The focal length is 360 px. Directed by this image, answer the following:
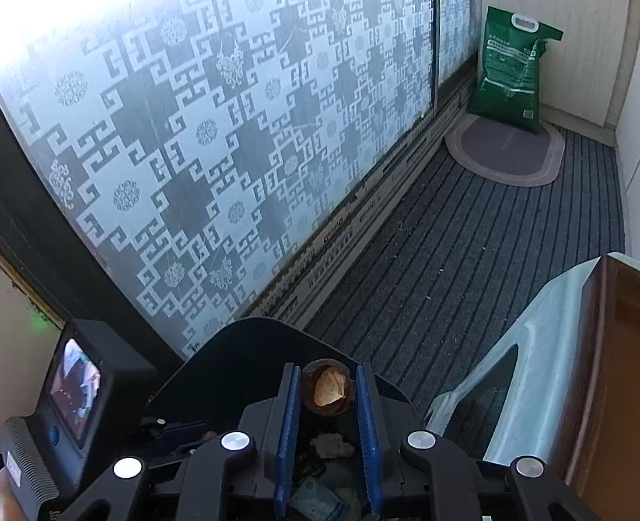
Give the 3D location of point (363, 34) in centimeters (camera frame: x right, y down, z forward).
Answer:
(7.0, -37.9, 51.0)

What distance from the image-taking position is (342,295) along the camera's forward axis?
0.70 m

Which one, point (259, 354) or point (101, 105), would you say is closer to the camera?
point (101, 105)

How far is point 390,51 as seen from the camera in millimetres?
604

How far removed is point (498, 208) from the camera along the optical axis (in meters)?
0.81

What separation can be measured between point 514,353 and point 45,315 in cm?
37.2

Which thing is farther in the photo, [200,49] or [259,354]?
[259,354]

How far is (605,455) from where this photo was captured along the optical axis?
0.09 m

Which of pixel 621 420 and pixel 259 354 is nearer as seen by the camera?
pixel 621 420

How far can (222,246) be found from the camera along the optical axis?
0.44 metres

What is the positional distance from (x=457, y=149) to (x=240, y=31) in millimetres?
827

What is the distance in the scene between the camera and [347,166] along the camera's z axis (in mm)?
638

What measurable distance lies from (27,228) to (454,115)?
3.795 ft

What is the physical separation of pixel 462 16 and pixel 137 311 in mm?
1319

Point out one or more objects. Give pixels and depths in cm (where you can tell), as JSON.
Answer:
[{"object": "green bag", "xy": [510, 67], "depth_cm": 96.0}, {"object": "patterned frosted glass door", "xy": [212, 90]}, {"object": "oval mat", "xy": [504, 149], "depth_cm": 98.0}]

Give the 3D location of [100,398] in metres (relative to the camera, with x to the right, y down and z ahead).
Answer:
(-0.108, 0.065, 0.142)

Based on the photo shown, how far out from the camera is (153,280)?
35.8 cm

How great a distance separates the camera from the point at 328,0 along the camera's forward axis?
0.41 metres
